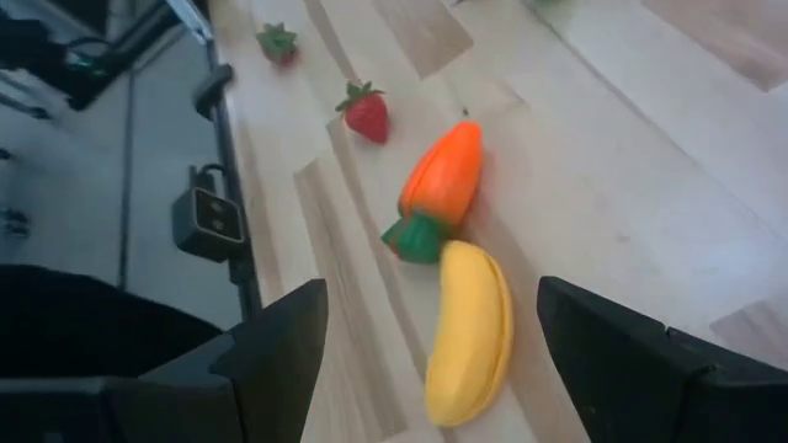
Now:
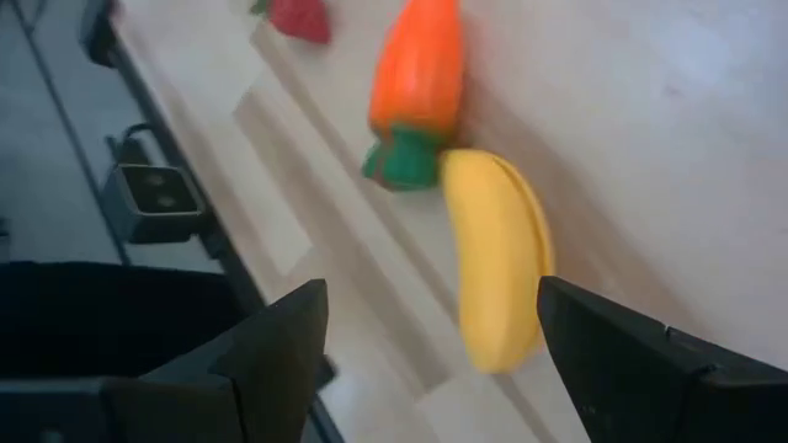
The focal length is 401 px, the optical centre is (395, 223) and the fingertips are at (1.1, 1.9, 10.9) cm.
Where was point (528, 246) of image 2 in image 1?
[493, 326]
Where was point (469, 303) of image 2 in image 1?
[437, 361]
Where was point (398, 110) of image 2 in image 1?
[421, 199]
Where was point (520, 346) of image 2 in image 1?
[466, 405]
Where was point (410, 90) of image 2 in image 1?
[433, 187]
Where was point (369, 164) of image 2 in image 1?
[389, 232]
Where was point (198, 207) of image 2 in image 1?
[241, 237]
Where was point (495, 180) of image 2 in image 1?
[481, 269]
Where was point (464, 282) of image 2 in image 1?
[437, 343]
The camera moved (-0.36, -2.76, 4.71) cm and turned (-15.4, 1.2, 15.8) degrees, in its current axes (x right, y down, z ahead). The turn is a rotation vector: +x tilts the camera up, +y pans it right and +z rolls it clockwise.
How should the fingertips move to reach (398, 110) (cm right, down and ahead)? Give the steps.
In image 1: (421, 199)
Lens distortion: small
Corrected for the turn = (421, 199) rotated by (15.4, -1.2, -15.8) degrees = (391, 82)
Shift in y = 82 − 110 = -28 px
Pixels from centre = 82 − 223 = -141 px
Depth = (focal length × move down − pixels from centre × move ahead) / shift = (401 × (-2.76) − (-141) × 4.71) / (-28) = (-1106.76 − (-664.11)) / (-28) = -442.65 / (-28) = 15.8 cm
Right of the camera = (x − centre x) × depth / focal length = (398 − 395) × 15.8 / 401 = 0.1 cm
Down from the camera = (y − centre y) × depth / focal length = (110 − 223) × 15.8 / 401 = -4.5 cm
From the fingertips = (right, down, depth) − fingertips = (0.1, -4.5, 15.8) − (1.1, 1.9, 10.9) = (-1.0, -6.4, 4.9) cm
Would closing now pinch that exact spot? no
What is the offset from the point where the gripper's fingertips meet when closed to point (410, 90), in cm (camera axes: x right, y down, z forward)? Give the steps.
In image 1: (433, 187)
Lens distortion: small
Corrected for the turn = (433, 187) rotated by (15.4, -1.2, -15.8) degrees = (399, 66)
Shift in y = 66 − 90 = -24 px
Pixels from centre = 66 − 223 = -157 px
Depth = (focal length × move down − pixels from centre × move ahead) / shift = (401 × (-2.76) − (-157) × 4.71) / (-24) = (-1106.76 − (-739.47)) / (-24) = -367.29 / (-24) = 15.3 cm
Right of the camera = (x − centre x) × depth / focal length = (410 − 395) × 15.3 / 401 = 0.6 cm
Down from the camera = (y − centre y) × depth / focal length = (90 − 223) × 15.3 / 401 = -5.1 cm
From the fingertips = (right, down, depth) − fingertips = (0.6, -5.1, 15.3) − (1.1, 1.9, 10.9) = (-0.5, -7.0, 4.4) cm
Would closing now pinch that exact spot? no
